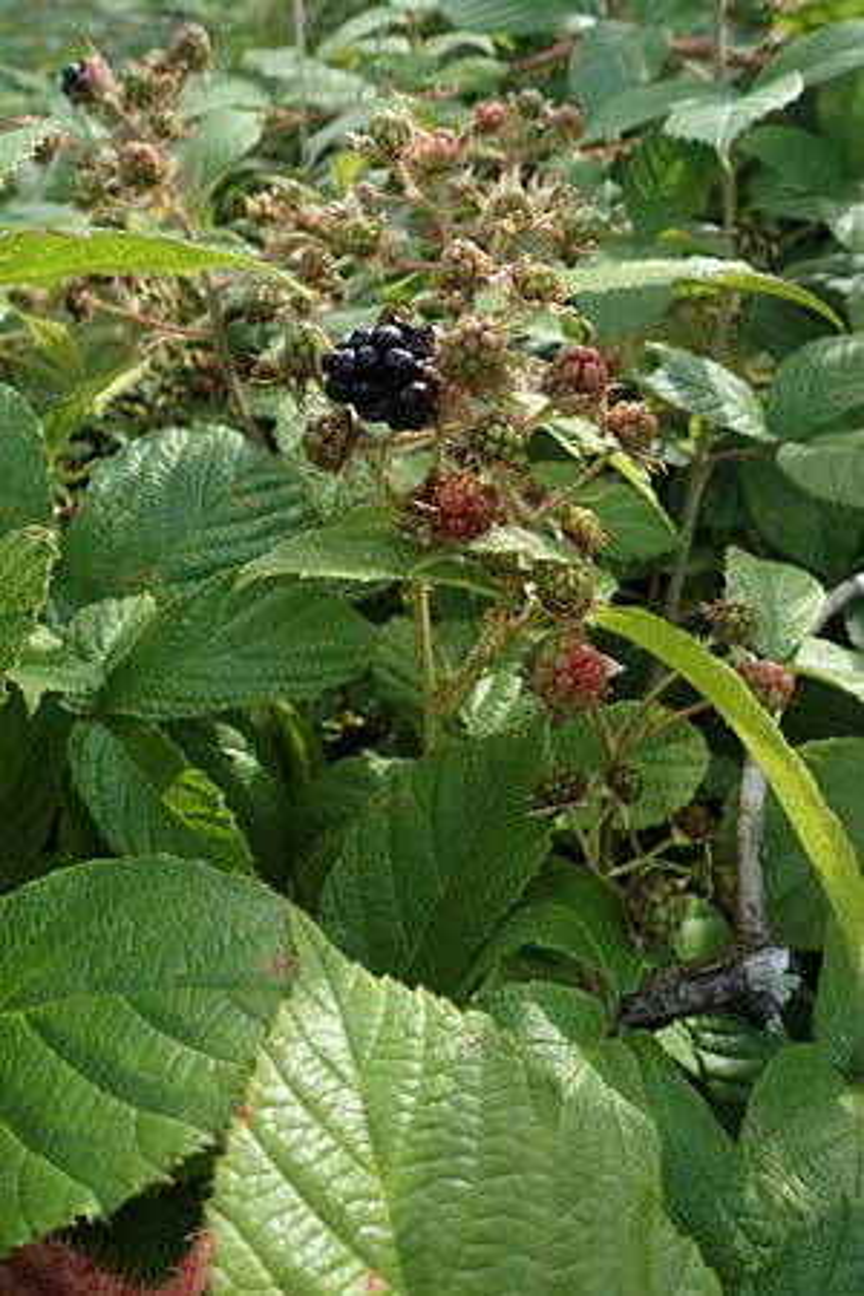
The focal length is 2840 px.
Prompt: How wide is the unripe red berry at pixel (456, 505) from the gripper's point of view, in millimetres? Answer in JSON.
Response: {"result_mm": 15}

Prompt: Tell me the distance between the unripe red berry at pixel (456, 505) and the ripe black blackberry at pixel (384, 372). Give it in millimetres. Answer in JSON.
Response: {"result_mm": 27}

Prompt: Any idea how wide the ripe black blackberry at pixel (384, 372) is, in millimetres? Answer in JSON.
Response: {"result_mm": 19}

